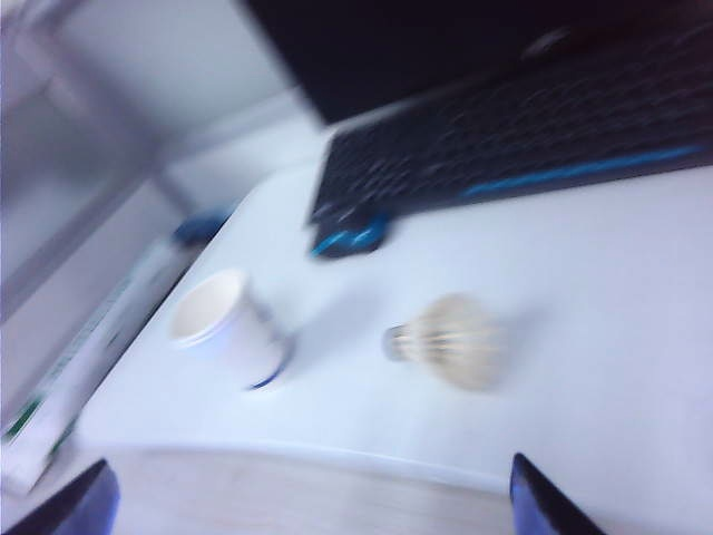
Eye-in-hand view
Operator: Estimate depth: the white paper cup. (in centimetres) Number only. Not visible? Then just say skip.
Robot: 38
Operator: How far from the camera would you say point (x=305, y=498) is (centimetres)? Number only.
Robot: 40
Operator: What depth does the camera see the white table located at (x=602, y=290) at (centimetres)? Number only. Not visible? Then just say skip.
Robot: 34
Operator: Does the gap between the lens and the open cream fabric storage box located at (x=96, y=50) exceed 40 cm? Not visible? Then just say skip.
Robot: skip
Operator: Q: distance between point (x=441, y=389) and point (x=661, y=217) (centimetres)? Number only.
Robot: 19
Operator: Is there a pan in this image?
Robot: nope
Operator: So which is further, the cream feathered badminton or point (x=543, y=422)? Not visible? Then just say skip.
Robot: cream feathered badminton
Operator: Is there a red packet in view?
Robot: nope
